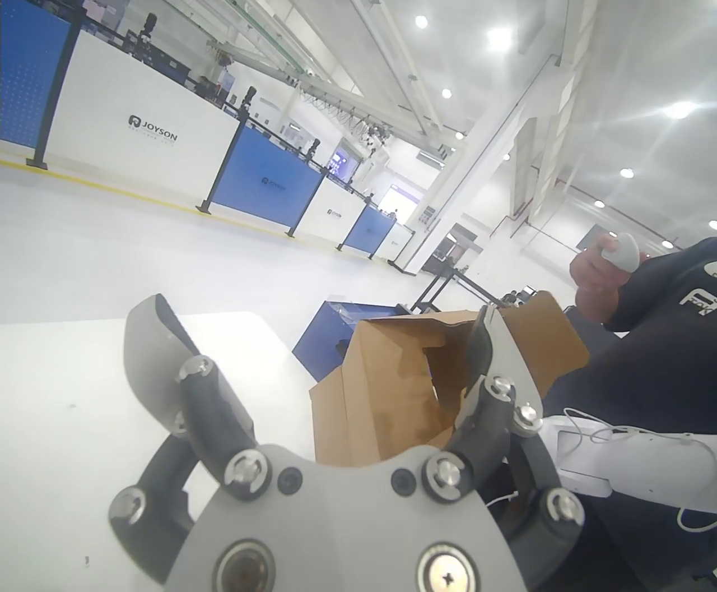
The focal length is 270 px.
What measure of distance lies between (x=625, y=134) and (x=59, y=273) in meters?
8.255

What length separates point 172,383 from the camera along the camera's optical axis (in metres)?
0.078

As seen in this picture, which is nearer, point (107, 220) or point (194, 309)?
point (194, 309)

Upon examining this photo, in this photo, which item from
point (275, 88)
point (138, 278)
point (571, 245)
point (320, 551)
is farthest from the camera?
point (571, 245)

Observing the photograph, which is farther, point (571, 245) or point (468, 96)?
point (571, 245)

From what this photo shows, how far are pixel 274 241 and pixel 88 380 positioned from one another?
348.8 centimetres

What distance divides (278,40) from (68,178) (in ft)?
17.061

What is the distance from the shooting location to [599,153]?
5.474m

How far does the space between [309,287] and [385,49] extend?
4822mm

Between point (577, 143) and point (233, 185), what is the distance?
7443 millimetres

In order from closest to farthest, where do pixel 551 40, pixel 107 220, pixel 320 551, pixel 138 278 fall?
pixel 320 551 < pixel 138 278 < pixel 107 220 < pixel 551 40

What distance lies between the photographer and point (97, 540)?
268mm

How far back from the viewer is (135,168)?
2.465 m

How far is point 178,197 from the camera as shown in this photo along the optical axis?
289.4 centimetres

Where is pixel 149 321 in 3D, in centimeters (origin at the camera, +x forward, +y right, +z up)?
(8.4, -6.4, -0.8)

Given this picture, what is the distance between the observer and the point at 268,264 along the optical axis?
2968mm

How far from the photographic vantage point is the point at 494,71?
15.914ft

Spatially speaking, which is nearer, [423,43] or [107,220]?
[107,220]

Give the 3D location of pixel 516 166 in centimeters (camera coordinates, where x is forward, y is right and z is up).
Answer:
(652.6, 420.6, 323.1)

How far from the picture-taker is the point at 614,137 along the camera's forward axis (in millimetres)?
4902

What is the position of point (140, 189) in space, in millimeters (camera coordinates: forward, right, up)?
(2607, -2110, 1071)

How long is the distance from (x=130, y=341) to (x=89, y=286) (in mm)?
1900

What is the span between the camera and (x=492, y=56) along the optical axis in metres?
4.591
